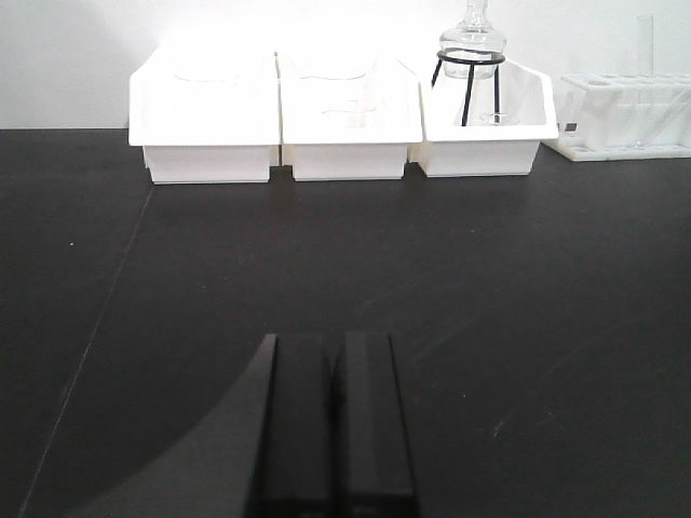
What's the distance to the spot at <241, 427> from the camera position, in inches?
3.2 in
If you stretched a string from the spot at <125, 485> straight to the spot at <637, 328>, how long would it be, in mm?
414 mm
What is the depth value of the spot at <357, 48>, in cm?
75.6 cm
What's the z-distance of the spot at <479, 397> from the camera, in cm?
33.0 cm
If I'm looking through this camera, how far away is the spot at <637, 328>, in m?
0.395 m
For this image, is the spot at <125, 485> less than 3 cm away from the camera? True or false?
False
